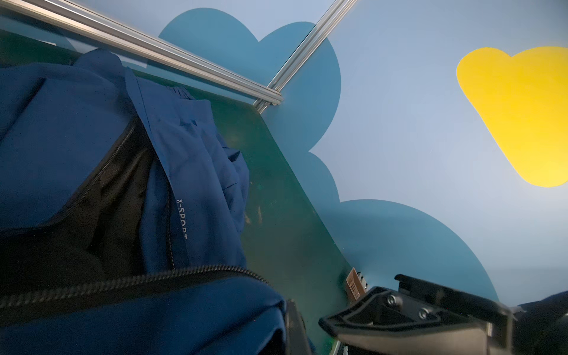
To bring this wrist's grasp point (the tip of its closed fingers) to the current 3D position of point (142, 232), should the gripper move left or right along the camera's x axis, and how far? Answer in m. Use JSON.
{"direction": "left", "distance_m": 0.166}

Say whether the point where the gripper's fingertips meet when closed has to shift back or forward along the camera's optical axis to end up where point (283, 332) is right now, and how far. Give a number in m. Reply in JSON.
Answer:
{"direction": "back", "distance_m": 0.019}

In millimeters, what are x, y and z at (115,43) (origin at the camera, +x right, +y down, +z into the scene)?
(-270, -232, 328)

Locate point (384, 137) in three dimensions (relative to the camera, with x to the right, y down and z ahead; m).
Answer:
(0.298, -0.149, 0.564)

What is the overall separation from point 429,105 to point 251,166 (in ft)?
1.58

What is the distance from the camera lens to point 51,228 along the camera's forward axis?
0.18 metres

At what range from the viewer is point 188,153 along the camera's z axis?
30.2 cm

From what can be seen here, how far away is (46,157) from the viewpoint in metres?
0.18

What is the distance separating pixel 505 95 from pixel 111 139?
738mm

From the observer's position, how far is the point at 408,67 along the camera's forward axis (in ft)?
1.66

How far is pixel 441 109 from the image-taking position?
19.43 inches

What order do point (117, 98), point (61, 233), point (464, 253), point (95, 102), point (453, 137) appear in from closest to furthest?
1. point (61, 233)
2. point (95, 102)
3. point (117, 98)
4. point (453, 137)
5. point (464, 253)

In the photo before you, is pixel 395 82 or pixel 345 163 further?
pixel 345 163

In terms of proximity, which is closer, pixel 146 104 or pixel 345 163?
pixel 146 104

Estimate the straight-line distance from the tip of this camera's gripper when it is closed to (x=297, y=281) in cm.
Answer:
39.5

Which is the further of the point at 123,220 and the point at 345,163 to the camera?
the point at 345,163

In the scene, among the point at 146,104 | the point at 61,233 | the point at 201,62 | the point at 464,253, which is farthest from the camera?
the point at 464,253

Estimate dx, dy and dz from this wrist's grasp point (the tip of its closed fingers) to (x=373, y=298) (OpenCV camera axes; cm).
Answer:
(7.2, 2.4, 5.7)

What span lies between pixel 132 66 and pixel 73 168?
307 mm

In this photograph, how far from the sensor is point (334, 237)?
0.70 metres

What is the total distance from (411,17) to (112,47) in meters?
0.65

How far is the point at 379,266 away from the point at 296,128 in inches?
20.08

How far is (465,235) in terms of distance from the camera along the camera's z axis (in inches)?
20.73

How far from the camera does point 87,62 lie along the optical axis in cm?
25.9

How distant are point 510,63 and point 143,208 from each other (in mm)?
742

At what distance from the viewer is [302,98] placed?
25.57 inches

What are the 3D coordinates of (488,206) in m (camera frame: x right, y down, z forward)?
(0.518, 0.028, 0.491)
